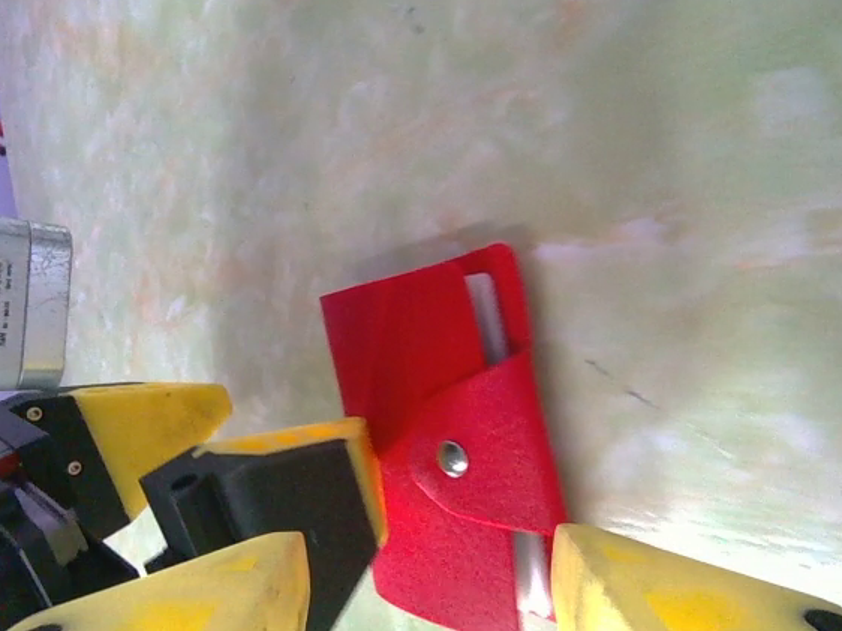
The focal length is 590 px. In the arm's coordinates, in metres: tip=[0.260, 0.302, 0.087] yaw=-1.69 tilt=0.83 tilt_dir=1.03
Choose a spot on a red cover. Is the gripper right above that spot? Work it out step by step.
Red cover: pixel (412, 372)
Where the gripper would land: (639, 443)
Error right in the picture ~ -0.058 m
Error up in the picture ~ 0.014 m
Picture right, in the arm's axes = (cos(yaw), sin(yaw)) = (cos(-1.69), sin(-1.69)) = (-0.119, -0.993)
Picture up, in the arm's axes = (-sin(yaw), cos(yaw)) = (0.993, -0.119)
Move = error right * picture right + error up * picture up = -0.058 * (-0.119, -0.993) + 0.014 * (0.993, -0.119) = (0.021, 0.056) m
Target = tip + move = (0.260, 0.302) + (0.021, 0.056) = (0.281, 0.358) m
Length of the move = sqrt(0.021**2 + 0.056**2) = 0.060 m
Lined up (within 0.02 m)? 0.060 >= 0.02, so no
